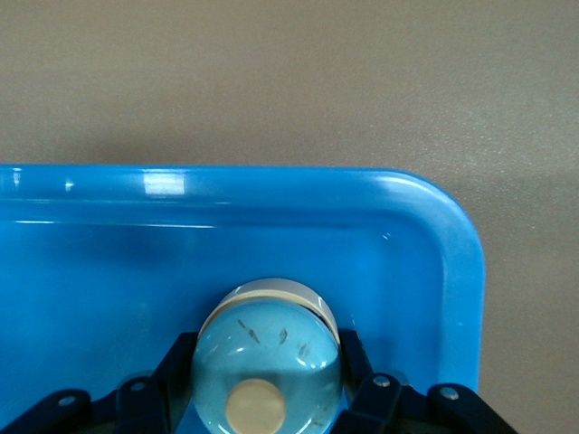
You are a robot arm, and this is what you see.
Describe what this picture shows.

A black gripper holds a rounded light blue object with cream parts over a glossy blue tray on a plain greyish-brown surface.

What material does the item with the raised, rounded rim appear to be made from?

Shiny plastic

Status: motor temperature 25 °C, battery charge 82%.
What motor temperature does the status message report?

The motor temperature is reported as 25 °C.

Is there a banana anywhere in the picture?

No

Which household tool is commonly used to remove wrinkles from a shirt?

A clothes iron

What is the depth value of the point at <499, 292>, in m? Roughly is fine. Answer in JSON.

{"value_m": 0.15}

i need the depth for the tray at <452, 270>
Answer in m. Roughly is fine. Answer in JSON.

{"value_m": 0.12}

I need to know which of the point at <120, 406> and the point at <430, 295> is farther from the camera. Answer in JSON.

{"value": "point at <430, 295>"}

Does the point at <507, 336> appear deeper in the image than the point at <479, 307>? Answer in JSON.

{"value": true}

